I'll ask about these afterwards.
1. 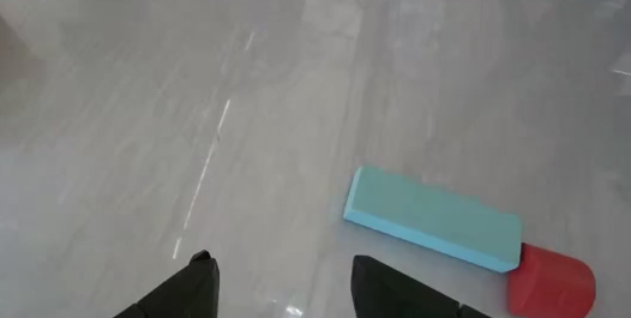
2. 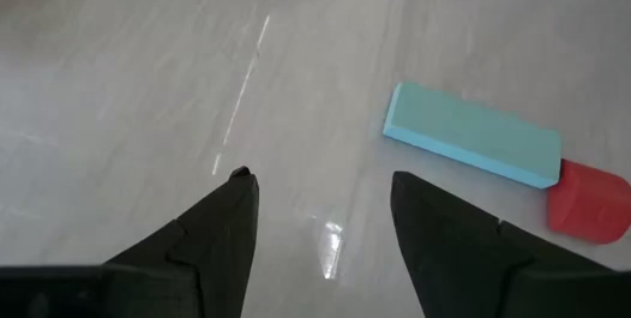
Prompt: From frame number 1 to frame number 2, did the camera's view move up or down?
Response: down

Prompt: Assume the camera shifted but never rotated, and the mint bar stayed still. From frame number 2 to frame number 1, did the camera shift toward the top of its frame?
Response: yes

